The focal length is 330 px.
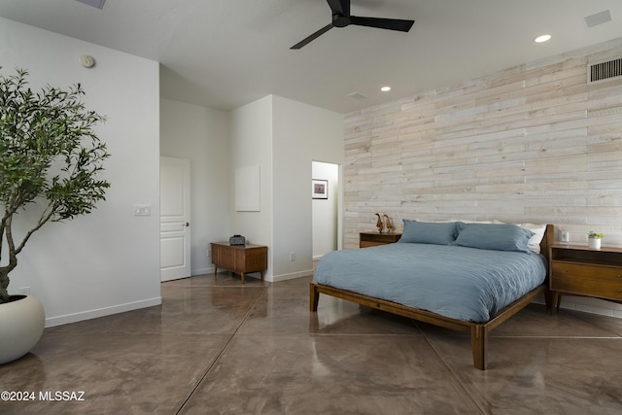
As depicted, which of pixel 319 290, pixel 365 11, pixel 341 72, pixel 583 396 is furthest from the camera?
pixel 341 72

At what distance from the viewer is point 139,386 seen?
2139mm

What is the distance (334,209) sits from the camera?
7824mm

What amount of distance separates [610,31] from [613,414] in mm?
3616

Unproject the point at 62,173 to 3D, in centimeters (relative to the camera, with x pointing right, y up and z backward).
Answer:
(-248, 34, -328)

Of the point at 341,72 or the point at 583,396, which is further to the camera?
the point at 341,72

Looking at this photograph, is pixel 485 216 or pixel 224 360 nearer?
pixel 224 360

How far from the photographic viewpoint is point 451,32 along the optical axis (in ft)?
11.0

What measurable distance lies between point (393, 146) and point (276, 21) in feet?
10.1

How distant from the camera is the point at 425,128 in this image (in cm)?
515

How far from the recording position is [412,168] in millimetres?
5289

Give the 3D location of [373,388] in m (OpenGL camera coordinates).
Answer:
(0.40, -1.17, -2.12)

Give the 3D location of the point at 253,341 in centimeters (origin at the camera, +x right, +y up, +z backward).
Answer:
(-50, -116, -285)

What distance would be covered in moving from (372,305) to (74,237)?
3077mm

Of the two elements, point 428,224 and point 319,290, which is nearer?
point 319,290

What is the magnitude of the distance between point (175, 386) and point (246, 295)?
222 centimetres

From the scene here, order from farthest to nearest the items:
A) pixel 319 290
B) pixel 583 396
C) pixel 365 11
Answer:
pixel 319 290, pixel 365 11, pixel 583 396

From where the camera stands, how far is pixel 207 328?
3184 mm

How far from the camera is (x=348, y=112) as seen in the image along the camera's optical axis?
619cm

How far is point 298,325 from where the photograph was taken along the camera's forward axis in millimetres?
3264

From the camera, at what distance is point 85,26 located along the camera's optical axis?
10.5 feet

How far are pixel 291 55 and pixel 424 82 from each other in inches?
80.5

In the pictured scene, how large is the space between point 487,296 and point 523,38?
9.28 feet
